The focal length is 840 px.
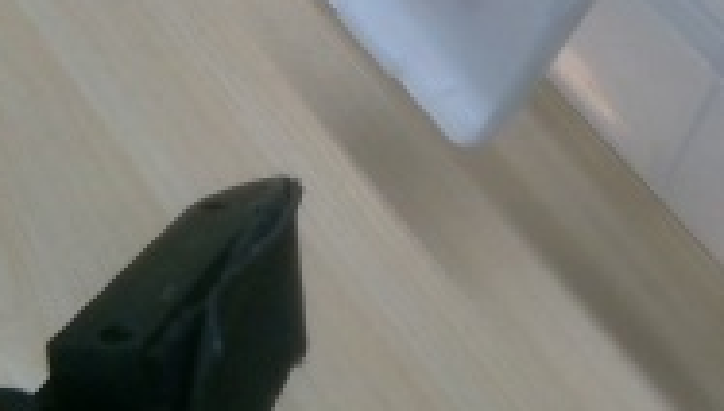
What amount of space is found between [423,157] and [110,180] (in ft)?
0.284

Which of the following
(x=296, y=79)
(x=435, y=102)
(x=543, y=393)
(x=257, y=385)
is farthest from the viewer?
(x=296, y=79)

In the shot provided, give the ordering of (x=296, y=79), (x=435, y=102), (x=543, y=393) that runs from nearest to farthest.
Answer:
(x=435, y=102) → (x=543, y=393) → (x=296, y=79)

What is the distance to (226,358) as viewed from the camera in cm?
8.0

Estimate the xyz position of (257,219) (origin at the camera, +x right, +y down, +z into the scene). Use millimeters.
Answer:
(-10, 1, 90)

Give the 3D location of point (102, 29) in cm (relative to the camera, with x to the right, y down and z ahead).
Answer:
(-7.4, -5.2, 26.1)

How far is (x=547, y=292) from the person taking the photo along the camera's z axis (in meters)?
0.217

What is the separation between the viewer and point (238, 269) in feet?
0.268

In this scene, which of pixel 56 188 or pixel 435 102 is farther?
pixel 56 188

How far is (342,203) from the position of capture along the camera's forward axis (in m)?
0.234

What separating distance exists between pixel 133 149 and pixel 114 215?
19mm

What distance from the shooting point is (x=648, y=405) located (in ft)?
0.674

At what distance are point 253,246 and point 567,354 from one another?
0.475 ft

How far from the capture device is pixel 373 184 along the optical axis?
23.3 cm

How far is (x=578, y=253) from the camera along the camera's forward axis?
21.8 cm

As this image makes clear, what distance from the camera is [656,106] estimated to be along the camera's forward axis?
222 millimetres

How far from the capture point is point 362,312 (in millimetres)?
225

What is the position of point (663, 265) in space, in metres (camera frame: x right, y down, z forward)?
(0.079, 0.016, 0.213)

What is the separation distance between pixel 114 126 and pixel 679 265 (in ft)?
0.528

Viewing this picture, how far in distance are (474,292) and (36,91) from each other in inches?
5.44

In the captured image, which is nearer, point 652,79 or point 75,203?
point 652,79

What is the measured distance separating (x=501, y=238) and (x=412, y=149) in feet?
0.116
